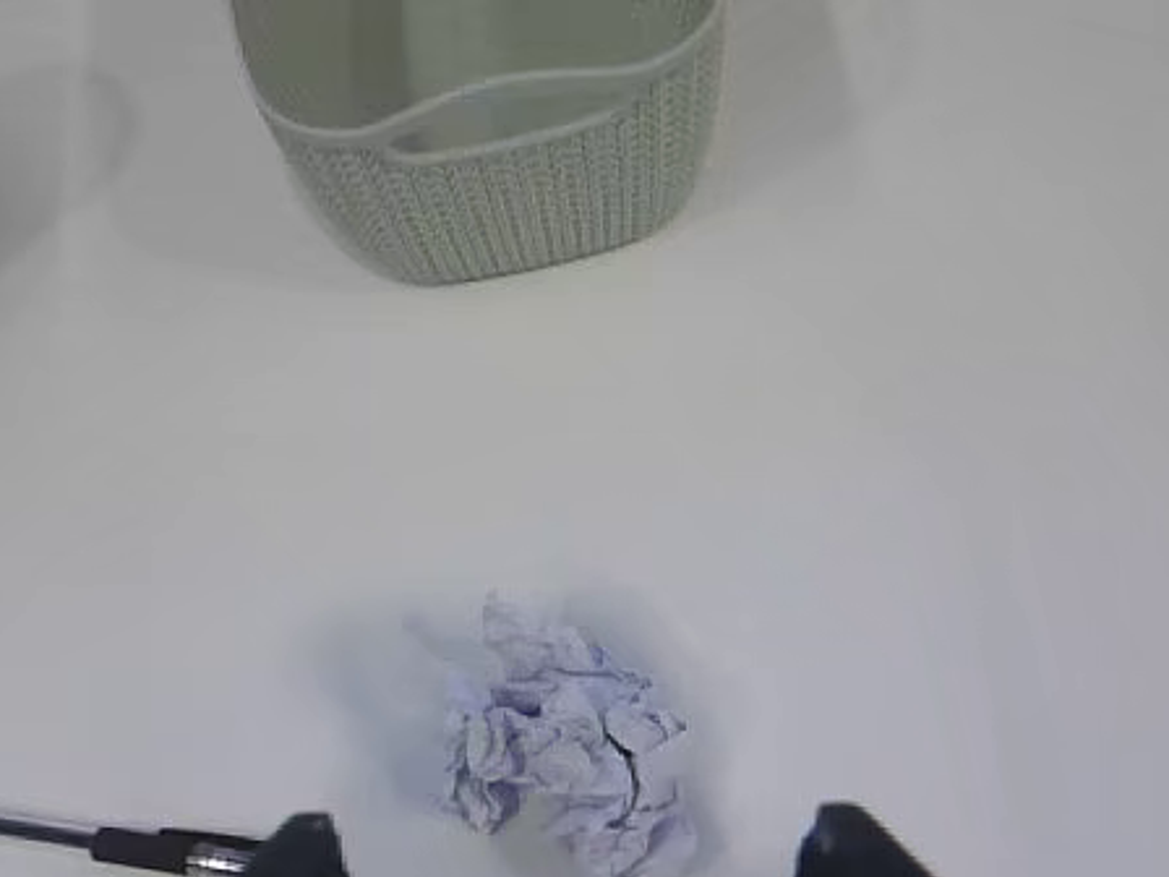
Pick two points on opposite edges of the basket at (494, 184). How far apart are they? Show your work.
Real span ~ 13.9 cm
Opposite edges: (275, 143), (708, 143)
Span in pixels = 708 - 275 = 433 px
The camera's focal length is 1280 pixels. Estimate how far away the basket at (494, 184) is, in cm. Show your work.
Depth = focal length * real span / span in pixels = 1280 * 13.9 / 433 = 41.1 cm
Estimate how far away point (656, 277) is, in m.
0.45
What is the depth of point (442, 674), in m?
0.40
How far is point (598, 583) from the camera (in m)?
0.40
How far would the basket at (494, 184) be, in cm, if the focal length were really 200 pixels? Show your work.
Depth = focal length * real span / span in pixels = 200 * 13.9 / 433 = 6.4 cm
